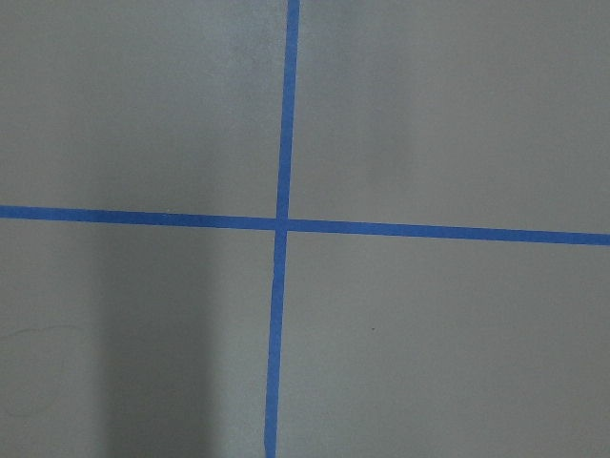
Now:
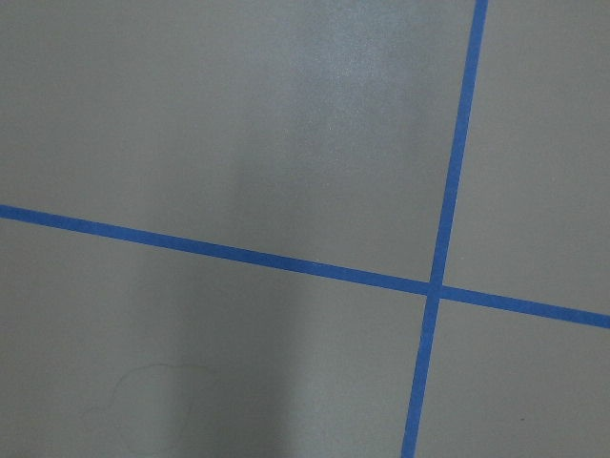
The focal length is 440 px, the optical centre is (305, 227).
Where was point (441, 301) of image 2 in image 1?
[289, 233]
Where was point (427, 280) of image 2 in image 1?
[274, 216]
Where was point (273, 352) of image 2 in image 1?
[136, 302]
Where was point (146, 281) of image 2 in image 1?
[1, 253]
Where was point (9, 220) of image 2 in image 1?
out of view
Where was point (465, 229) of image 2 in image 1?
[303, 165]
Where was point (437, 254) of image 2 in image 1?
[279, 191]
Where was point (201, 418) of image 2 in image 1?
[76, 373]
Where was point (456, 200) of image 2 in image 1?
[291, 139]
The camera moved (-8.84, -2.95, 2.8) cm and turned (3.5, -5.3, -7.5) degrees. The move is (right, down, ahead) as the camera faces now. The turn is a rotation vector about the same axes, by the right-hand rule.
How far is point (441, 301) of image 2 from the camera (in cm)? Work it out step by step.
In image 1: (289, 233)
Lens distortion: small
Corrected for the turn = (289, 233) rotated by (-3.5, 5.3, 7.5) degrees = (327, 260)
Disparity in x = 327 − 441 = -114 px
Pixels from centre = 327 − 305 = 22 px
Depth = (focal length × move right − pixels from centre × move ahead) ÷ disparity = (440 × (-8.84) − 22 × 2.8) ÷ (-114) = (-3889.6 − 61.6) ÷ (-114) = -3951.2 ÷ (-114) = 34.7 cm
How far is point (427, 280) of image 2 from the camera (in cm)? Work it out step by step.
In image 1: (274, 216)
Lens distortion: small
Corrected for the turn = (274, 216) rotated by (-3.5, 5.3, 7.5) degrees = (315, 242)
Disparity in x = 315 − 427 = -112 px
Pixels from centre = 315 − 305 = 10 px
Depth = (focal length × move right − pixels from centre × move ahead) ÷ disparity = (440 × (-8.84) − 10 × 2.8) ÷ (-112) = (-3889.6 − 28) ÷ (-112) = -3917.6 ÷ (-112) = 35.0 cm
